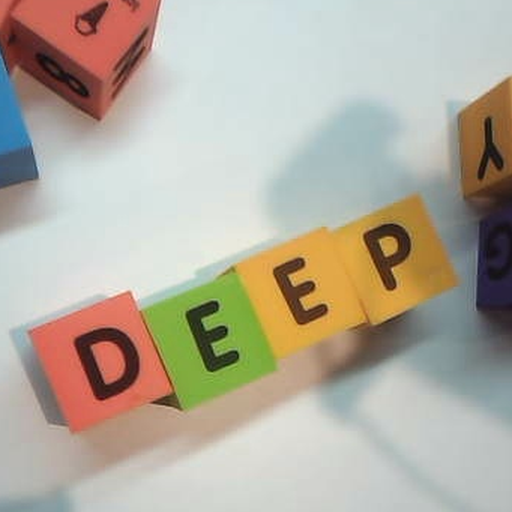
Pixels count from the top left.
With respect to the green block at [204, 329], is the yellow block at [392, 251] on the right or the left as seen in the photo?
right
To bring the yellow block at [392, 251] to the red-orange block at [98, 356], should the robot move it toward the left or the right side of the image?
left
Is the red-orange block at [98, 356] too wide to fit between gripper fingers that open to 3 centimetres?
Yes.
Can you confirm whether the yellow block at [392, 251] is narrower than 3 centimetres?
No.
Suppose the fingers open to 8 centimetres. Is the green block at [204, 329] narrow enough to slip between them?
Yes.
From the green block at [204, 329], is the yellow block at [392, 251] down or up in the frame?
up
